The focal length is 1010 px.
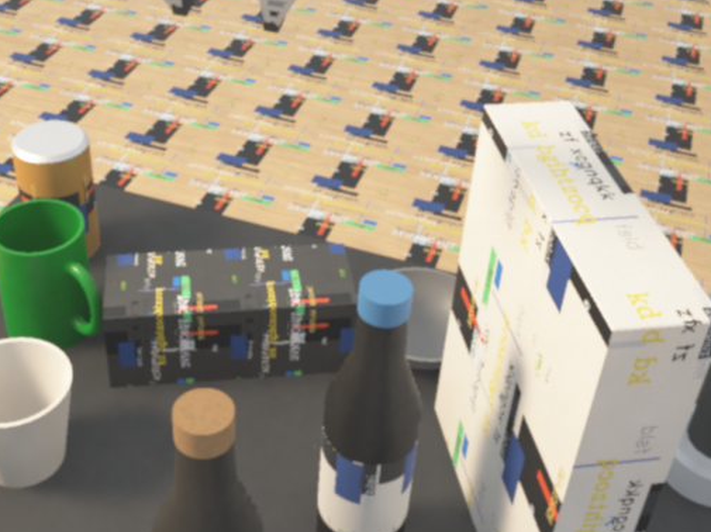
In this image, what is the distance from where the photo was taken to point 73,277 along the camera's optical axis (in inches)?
31.50

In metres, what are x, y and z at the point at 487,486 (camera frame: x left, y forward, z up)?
(-0.088, 0.691, -0.147)

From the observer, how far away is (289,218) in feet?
6.937

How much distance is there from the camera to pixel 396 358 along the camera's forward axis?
585 millimetres

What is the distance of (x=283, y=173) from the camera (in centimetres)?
224.2

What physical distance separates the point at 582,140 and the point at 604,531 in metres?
0.227

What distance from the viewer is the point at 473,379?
27.70 inches

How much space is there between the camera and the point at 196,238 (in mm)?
960

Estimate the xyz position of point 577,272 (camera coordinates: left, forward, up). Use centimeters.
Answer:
(-11.2, 51.4, -0.3)

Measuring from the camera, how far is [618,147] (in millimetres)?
2418

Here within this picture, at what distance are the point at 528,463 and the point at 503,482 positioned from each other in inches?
2.14

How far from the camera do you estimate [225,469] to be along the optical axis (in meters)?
0.500
